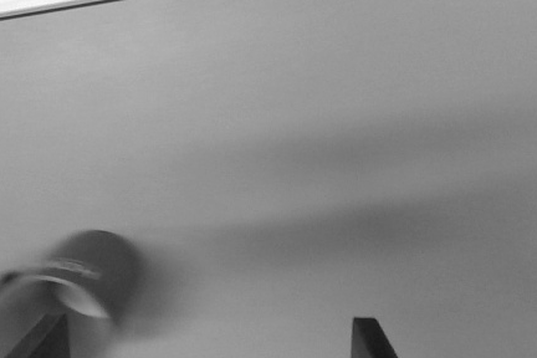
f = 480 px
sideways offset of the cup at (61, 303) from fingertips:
Left 13 cm
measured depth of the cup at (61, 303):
36 cm
